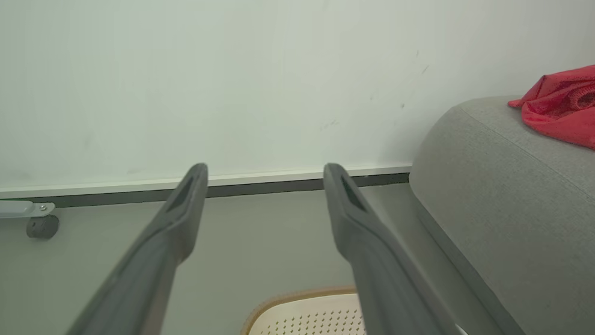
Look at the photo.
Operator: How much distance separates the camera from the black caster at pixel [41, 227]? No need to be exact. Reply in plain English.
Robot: In this image, the depth of the black caster at pixel [41, 227] is roughly 57 cm.
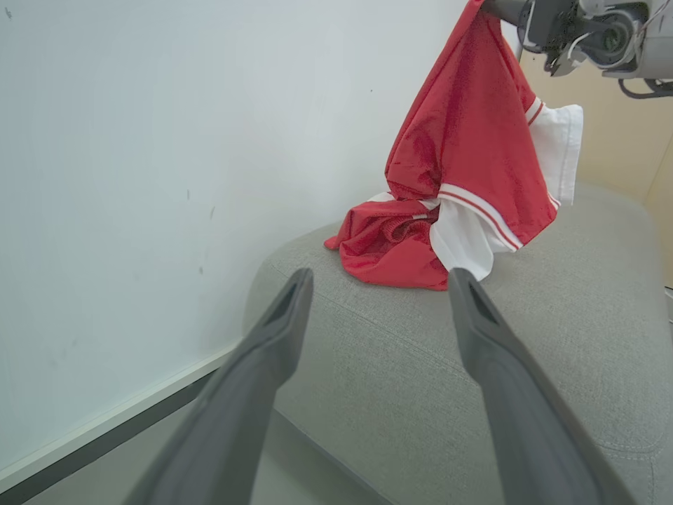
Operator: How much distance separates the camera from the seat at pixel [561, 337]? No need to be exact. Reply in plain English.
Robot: In this image, the depth of the seat at pixel [561, 337] is roughly 34 cm.
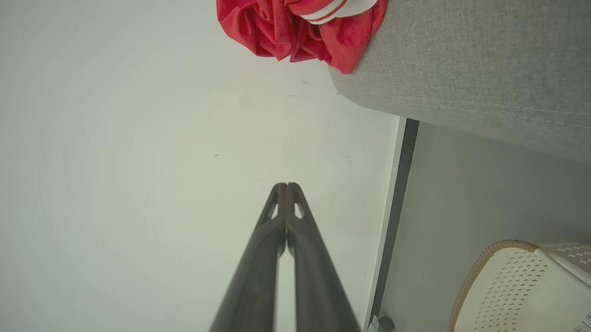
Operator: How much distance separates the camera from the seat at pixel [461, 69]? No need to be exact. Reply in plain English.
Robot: In this image, the depth of the seat at pixel [461, 69] is roughly 15 cm.
